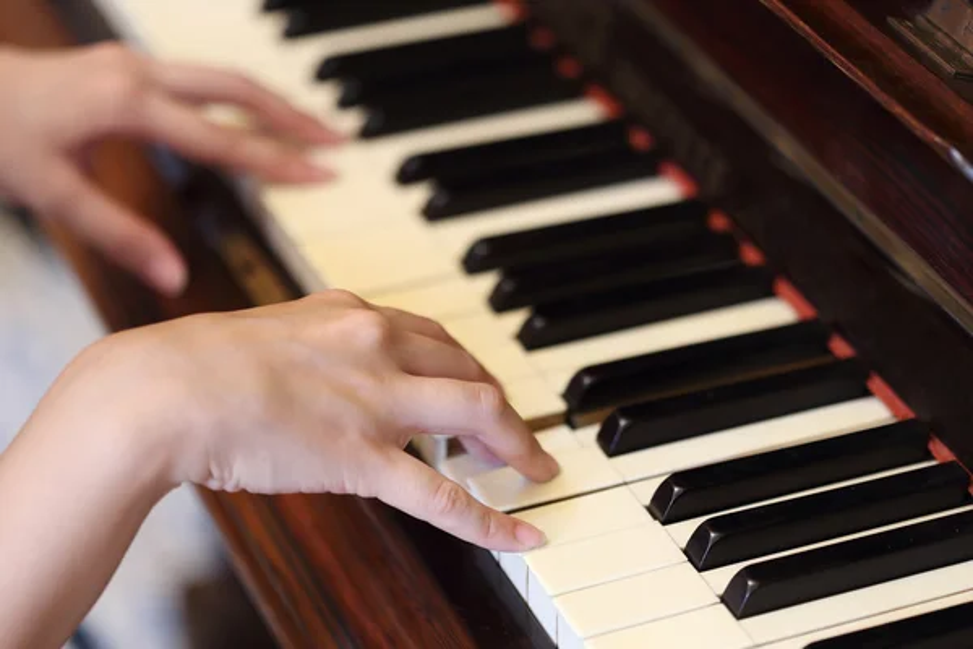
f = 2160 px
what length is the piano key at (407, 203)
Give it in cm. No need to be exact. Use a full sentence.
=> At its longest, the piano key at (407, 203) measures roughly 13 centimeters.
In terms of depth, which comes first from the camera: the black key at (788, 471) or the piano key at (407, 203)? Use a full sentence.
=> From the camera's viewpoint, the closer of the black key at (788, 471) and the piano key at (407, 203) is the black key.
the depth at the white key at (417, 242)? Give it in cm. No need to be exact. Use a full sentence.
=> The camera sees the white key at (417, 242) at a depth of 79 centimeters.
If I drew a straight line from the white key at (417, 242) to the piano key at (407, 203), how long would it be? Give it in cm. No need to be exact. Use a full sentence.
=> A straight line from the white key at (417, 242) to the piano key at (407, 203) would be 3 centimeters long.
